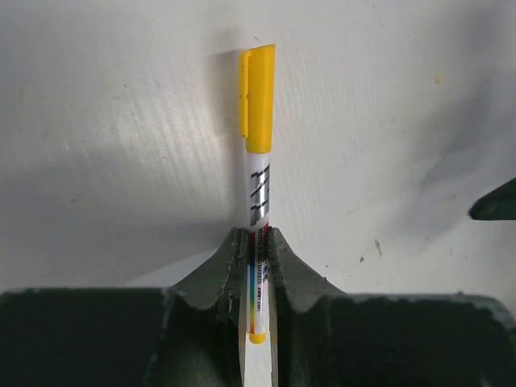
[INFO] the yellow cap at [256, 60] range from camera (cm): 12
[INFO] the yellow cap at [256, 60] estimated length (cm): 4
